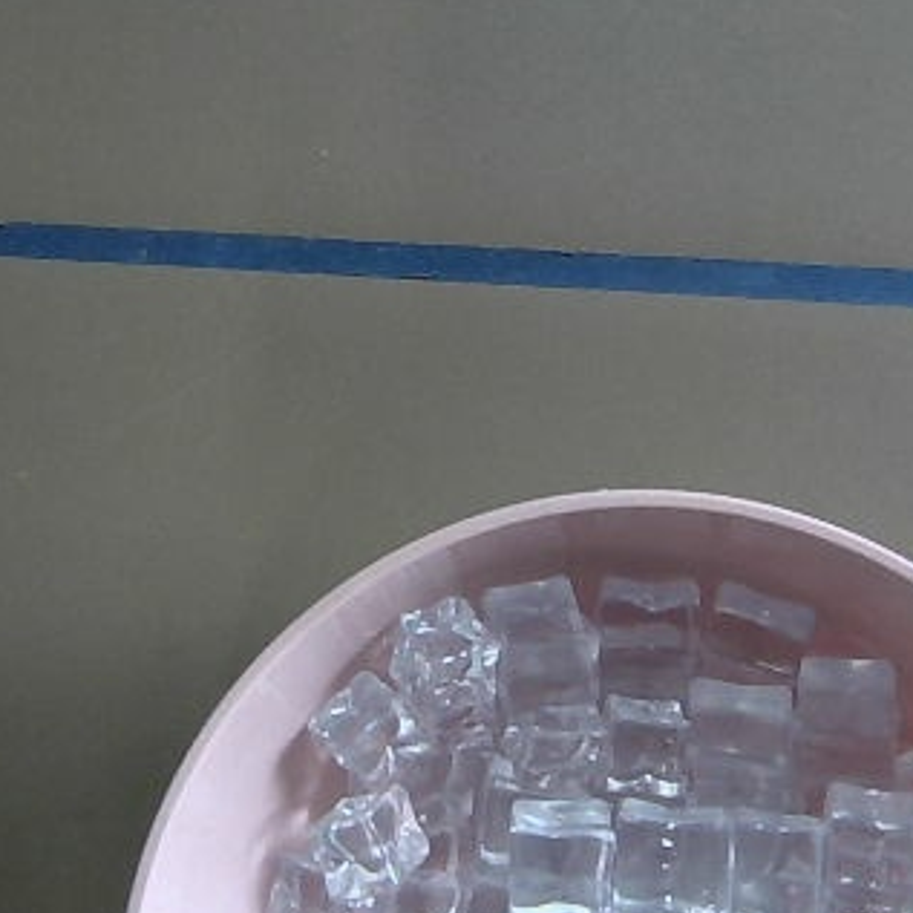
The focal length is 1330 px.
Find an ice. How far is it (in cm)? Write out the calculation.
Location: (669, 848)
Edges: (616, 855), (728, 864)
Size in pixels = √((728 - 616)² + (864 - 855)²) = 112 px
True size ≈ 2.4 cm
Depth = focal length × true size / size in pixels = 1330 × 2.4 / 112 = 28.5 cm
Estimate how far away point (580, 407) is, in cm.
35.9
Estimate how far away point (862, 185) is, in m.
0.358
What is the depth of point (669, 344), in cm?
35.8
